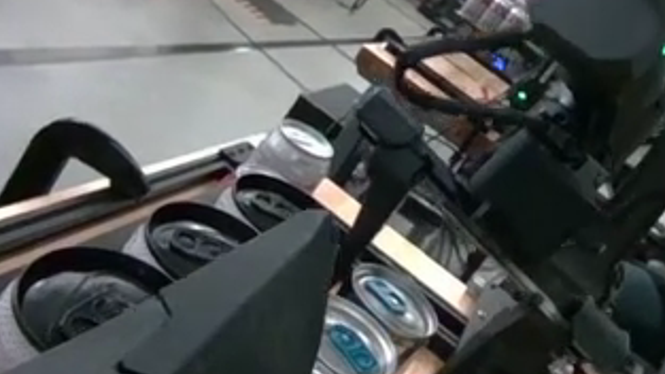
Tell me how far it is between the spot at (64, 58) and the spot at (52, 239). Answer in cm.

~241.1cm

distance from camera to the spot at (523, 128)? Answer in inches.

~13.2in

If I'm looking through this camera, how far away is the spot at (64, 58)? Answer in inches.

~109.4in

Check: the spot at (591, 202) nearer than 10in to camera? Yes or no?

no

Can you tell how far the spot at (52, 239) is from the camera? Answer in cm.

~56.1cm

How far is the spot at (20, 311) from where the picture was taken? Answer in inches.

~8.0in

